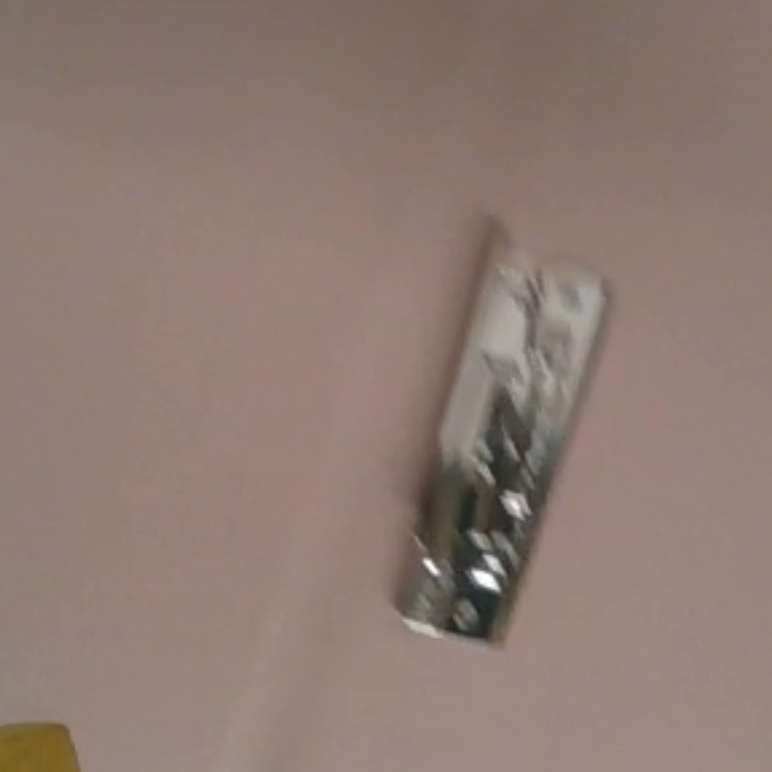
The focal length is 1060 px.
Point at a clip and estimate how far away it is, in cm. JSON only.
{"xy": [499, 435], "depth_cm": 27.6}
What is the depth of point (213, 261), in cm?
26.3
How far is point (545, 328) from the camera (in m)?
0.281
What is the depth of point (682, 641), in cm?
28.3
